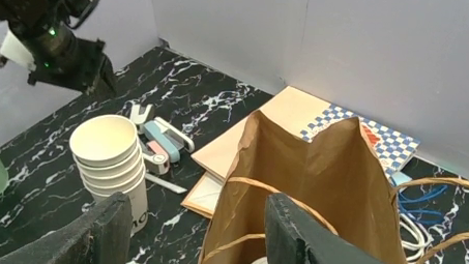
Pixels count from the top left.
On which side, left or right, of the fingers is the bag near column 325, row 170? right
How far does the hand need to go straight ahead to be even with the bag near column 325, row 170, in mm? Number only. 168
